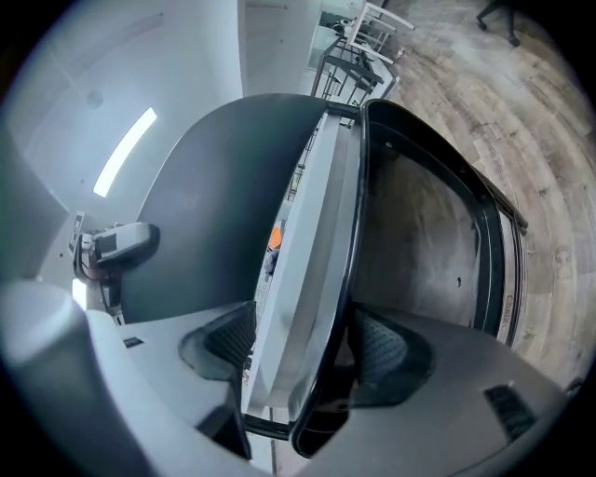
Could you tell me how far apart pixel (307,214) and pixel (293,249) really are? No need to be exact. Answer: Just about 4 centimetres.
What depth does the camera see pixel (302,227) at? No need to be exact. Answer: Around 15 centimetres.
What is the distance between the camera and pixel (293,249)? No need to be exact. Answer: Maybe 15 centimetres.
